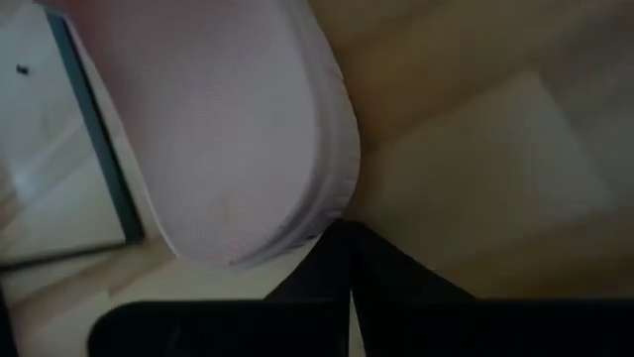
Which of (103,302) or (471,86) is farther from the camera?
(103,302)

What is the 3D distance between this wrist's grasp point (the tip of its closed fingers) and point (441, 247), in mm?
30

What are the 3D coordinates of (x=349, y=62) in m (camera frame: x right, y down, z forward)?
(0.010, -0.041, 0.110)

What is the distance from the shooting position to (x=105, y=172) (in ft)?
0.515

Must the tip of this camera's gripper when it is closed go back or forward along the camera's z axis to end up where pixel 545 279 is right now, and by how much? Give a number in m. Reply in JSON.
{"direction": "back", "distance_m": 0.021}

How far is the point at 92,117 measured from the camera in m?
0.161

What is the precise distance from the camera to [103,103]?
158mm

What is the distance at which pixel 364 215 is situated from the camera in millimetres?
108

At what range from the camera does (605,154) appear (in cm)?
8.3

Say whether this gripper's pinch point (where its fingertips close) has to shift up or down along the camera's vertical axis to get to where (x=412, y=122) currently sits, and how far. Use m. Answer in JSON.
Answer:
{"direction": "up", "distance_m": 0.038}

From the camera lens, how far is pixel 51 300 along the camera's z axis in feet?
0.575

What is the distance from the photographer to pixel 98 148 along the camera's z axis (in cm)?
15.9

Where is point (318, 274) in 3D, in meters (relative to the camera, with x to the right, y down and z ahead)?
(0.000, 0.020, 0.068)

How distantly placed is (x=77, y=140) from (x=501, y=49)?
0.194 metres

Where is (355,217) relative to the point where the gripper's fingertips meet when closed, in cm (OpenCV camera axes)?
(0.2, -0.7, 0.0)

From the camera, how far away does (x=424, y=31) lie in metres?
0.101

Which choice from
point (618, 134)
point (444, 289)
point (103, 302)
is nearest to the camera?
point (444, 289)

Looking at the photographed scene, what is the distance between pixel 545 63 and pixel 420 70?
0.110ft

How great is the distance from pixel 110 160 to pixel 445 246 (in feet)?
0.509

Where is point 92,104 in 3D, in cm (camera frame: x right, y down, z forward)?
(-11.5, -3.9, 16.1)

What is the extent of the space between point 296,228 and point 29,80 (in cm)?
18.8

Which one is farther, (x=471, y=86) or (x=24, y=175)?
(x=24, y=175)

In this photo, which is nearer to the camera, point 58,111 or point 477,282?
point 477,282

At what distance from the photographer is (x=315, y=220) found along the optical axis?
10.8cm

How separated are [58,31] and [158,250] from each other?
13.4cm

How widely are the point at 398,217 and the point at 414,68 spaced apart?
4.8cm

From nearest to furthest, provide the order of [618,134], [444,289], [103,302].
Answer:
[444,289]
[618,134]
[103,302]
